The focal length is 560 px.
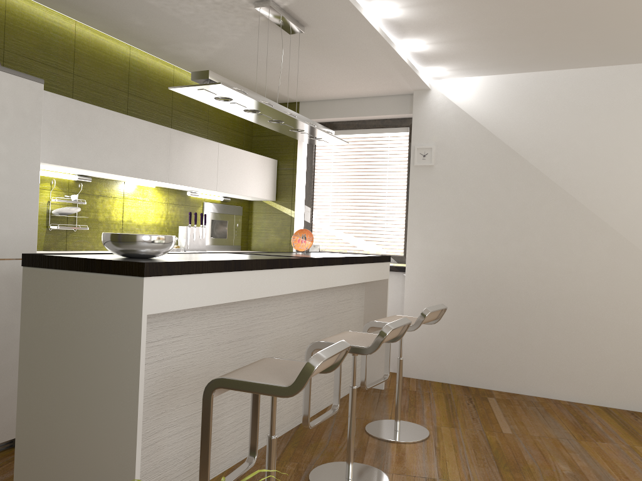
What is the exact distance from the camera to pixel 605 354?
4.47 metres

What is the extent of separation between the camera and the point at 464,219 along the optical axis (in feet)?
16.3

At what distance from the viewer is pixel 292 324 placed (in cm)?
358

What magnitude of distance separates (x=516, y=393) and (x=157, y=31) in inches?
160

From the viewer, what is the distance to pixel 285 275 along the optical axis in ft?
9.95

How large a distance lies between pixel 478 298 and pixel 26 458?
12.2 ft

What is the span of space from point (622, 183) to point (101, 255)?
3.94 m

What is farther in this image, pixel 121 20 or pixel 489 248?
pixel 489 248

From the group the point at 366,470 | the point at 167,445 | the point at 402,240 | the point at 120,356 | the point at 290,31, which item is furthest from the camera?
the point at 402,240

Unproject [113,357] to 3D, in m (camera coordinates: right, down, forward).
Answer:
(-0.78, 0.44, 2.10)

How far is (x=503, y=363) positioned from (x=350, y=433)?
2.40 m

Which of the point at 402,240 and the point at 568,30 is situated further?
the point at 402,240

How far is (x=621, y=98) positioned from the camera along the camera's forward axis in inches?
175

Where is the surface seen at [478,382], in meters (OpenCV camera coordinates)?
(1.39, 1.25, 4.89)

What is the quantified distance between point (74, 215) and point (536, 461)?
343cm

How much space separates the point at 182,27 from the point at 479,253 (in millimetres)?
3034

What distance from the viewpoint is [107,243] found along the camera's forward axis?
236 centimetres

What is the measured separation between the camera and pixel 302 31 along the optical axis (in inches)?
146

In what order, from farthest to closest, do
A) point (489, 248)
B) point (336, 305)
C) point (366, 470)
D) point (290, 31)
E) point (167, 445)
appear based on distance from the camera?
point (489, 248)
point (336, 305)
point (290, 31)
point (366, 470)
point (167, 445)

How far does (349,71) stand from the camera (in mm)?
4657

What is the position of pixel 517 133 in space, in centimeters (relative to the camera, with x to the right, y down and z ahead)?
(169, -92, 478)

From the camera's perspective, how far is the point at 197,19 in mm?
3674

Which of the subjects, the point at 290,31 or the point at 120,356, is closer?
the point at 120,356
